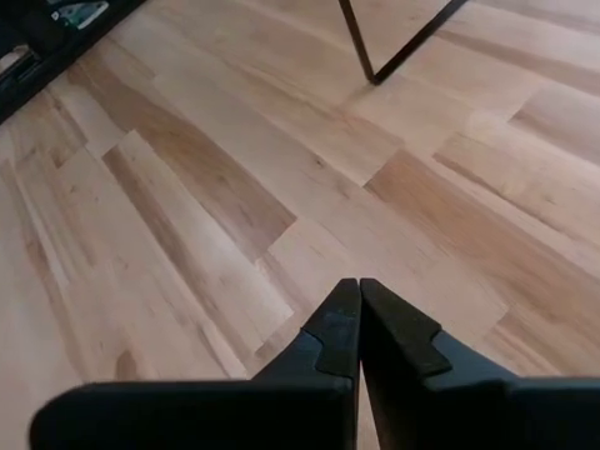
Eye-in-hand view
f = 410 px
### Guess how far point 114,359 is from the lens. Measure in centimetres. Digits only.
28

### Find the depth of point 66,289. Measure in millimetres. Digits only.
338

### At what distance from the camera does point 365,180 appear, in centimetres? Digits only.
27

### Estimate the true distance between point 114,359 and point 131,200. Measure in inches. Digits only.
5

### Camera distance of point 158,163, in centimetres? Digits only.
37

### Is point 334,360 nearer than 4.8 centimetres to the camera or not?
No

